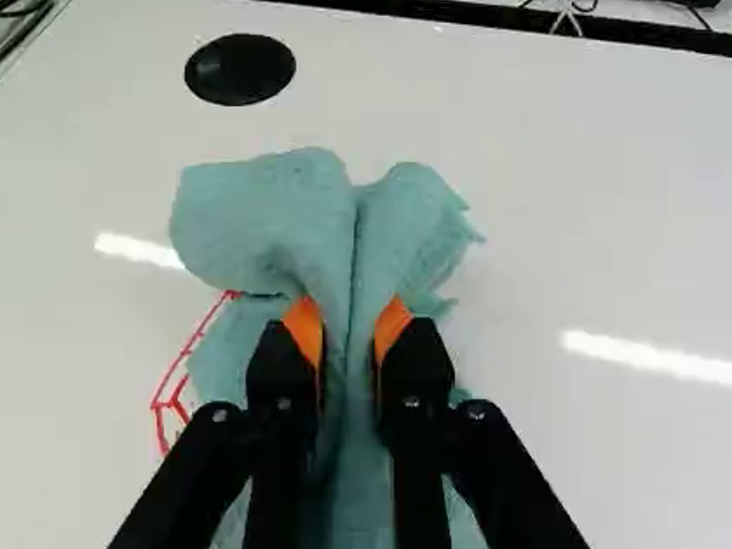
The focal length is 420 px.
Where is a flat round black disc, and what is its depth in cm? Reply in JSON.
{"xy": [241, 67], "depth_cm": 32.2}
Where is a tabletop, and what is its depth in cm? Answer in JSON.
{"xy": [649, 223], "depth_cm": 25.8}
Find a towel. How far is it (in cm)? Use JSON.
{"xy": [262, 218], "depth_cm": 17.2}
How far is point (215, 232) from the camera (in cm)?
18.0
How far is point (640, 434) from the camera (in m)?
0.193
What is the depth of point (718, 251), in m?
0.247
